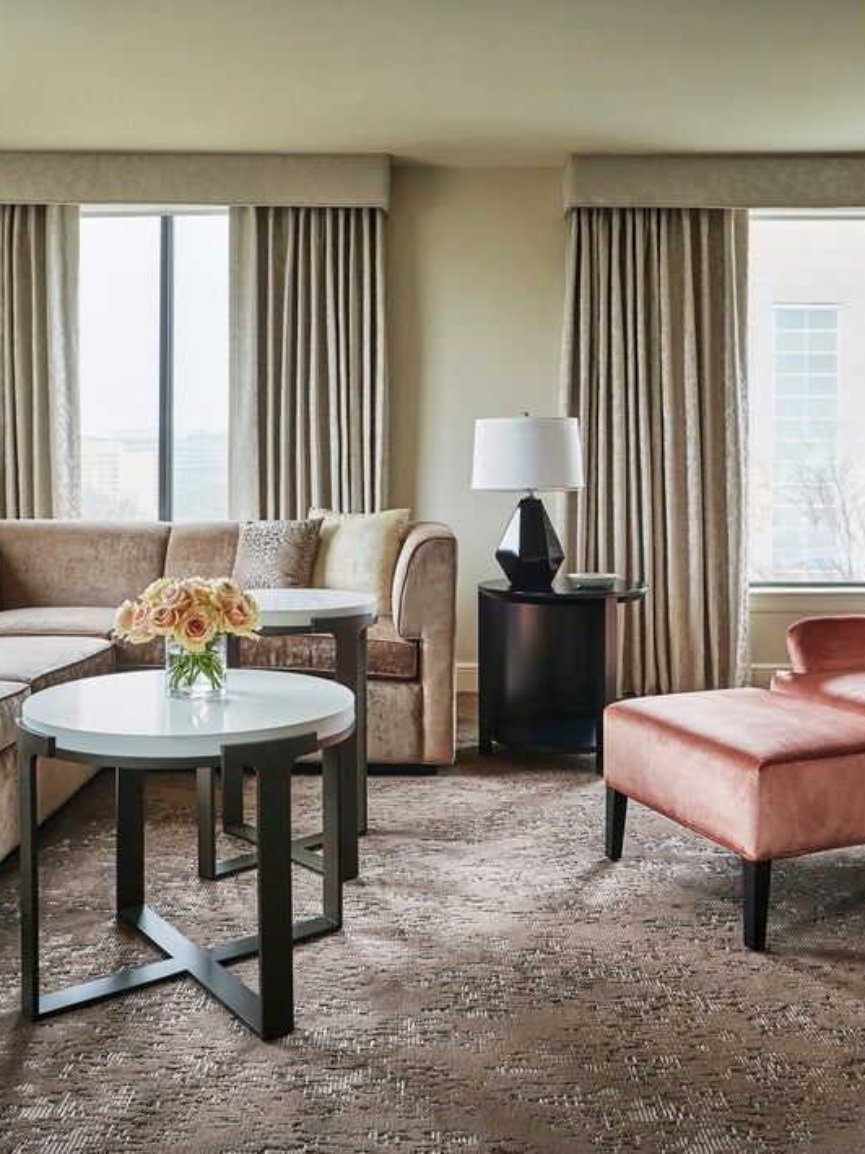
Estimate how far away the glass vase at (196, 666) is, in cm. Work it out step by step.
Endpoints: (164, 666), (226, 666)
Real size ≈ 12.4 cm
Apparent size = 226 - 164 = 62 px
Focal length ≈ 1170 px
Depth = focal length · real size / apparent size = 1170 · 12.4 / 62 = 234.0 cm
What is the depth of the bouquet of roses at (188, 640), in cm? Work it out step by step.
Endpoints: (111, 629), (261, 629)
Real size ≈ 29.4 cm
Apparent size = 261 - 111 = 150 px
Depth = focal length · real size / apparent size = 1170 · 29.4 / 150 = 229.3 cm
